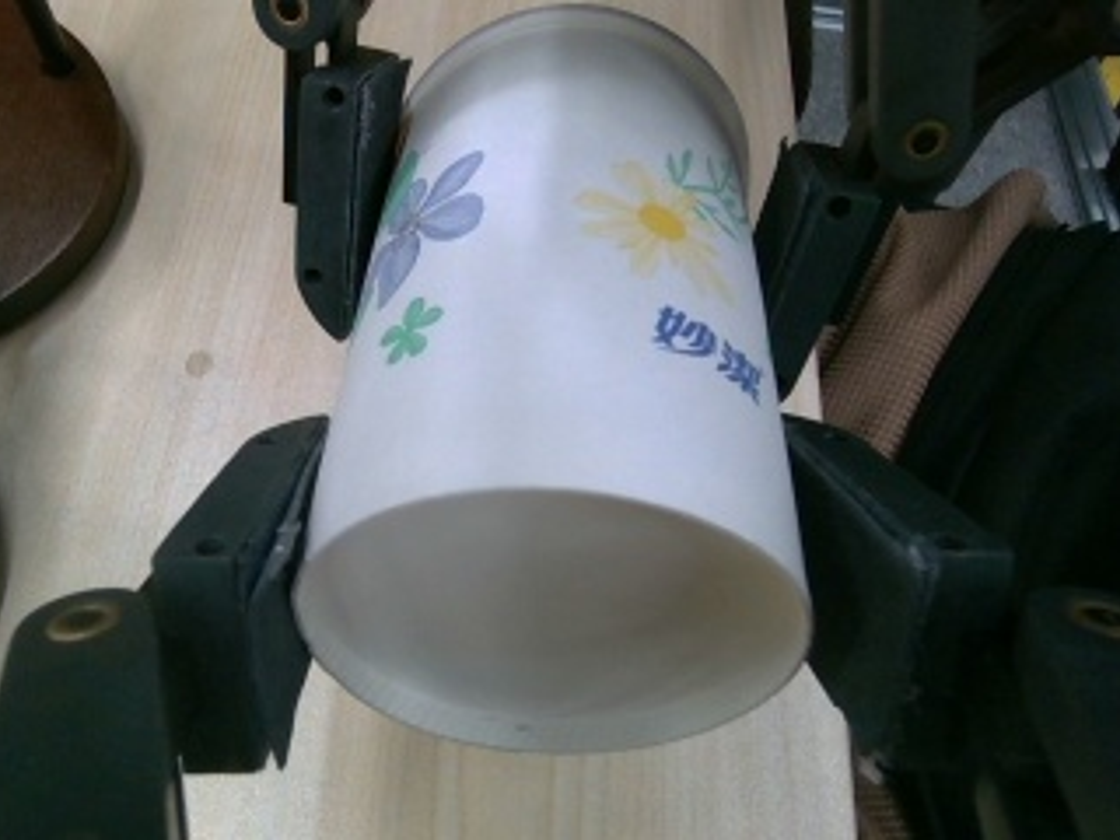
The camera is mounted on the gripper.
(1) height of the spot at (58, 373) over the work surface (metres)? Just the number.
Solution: 0.00
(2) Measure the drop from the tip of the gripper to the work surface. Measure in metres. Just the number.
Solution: 0.06
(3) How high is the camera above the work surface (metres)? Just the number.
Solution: 0.16
